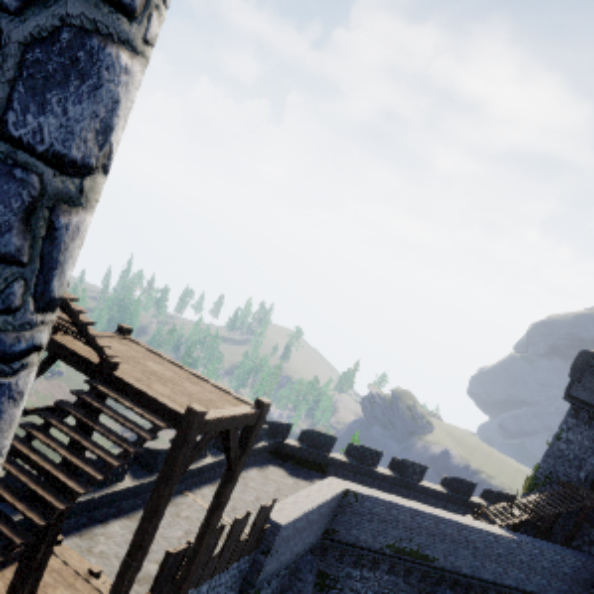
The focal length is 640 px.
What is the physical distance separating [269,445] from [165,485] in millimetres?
21323

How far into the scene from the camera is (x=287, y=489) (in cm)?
2901

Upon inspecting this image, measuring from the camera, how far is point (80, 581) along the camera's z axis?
1414 centimetres

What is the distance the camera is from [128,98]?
280 cm

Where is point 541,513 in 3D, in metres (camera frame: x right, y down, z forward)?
(12.30, 11.53, 35.70)

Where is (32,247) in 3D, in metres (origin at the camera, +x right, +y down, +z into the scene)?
(-1.10, -0.20, 2.48)

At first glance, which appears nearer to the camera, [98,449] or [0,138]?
[0,138]

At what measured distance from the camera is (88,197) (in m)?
2.76

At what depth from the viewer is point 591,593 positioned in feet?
121

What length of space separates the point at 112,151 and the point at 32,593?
8.27 m

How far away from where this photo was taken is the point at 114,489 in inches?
737

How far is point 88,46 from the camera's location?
239cm

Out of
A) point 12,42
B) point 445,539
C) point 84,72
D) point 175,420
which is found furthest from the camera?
point 445,539

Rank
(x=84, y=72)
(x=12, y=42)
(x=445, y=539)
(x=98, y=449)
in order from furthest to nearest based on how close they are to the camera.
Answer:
(x=445, y=539), (x=98, y=449), (x=84, y=72), (x=12, y=42)

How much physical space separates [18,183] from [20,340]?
713mm

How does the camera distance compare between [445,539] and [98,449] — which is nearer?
[98,449]

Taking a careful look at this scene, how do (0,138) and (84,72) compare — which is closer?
(0,138)

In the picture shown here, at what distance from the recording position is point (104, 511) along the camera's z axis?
18.6 m

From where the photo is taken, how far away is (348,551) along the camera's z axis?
30651 mm

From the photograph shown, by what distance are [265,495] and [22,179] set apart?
26.3 m

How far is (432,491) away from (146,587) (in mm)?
23458

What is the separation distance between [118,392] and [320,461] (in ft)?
79.3

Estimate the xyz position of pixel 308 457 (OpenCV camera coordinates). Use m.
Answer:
(0.32, 8.47, 33.29)
